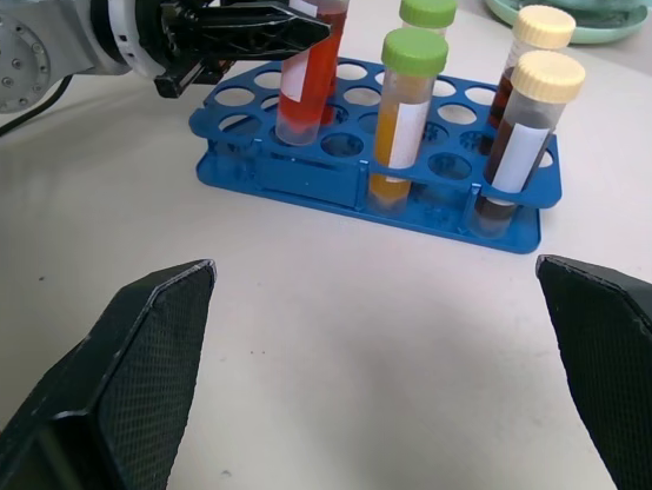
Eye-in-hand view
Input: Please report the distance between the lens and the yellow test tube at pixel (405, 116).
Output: About 25.9 cm.
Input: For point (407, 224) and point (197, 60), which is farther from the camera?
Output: Point (407, 224) sits farther back.
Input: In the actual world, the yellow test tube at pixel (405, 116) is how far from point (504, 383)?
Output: About 15.3 cm apart.
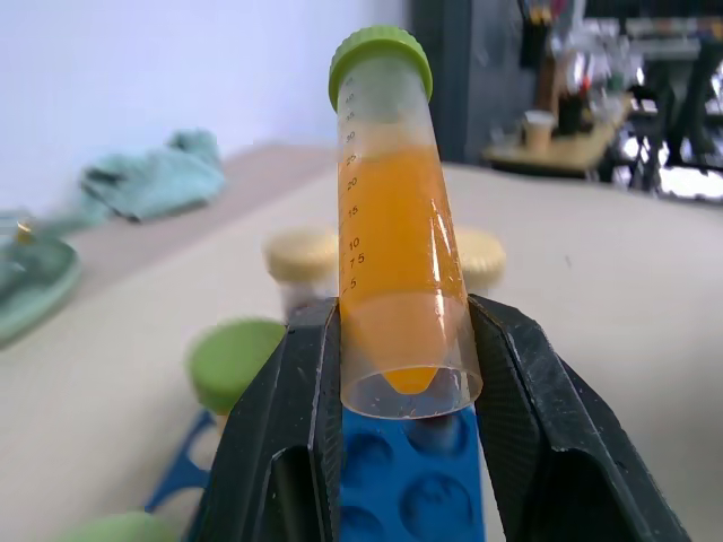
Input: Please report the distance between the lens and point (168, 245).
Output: About 47.7 cm.
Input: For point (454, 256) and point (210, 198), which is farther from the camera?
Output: Point (210, 198) sits farther back.
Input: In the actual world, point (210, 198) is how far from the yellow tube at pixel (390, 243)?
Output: About 52.8 cm apart.
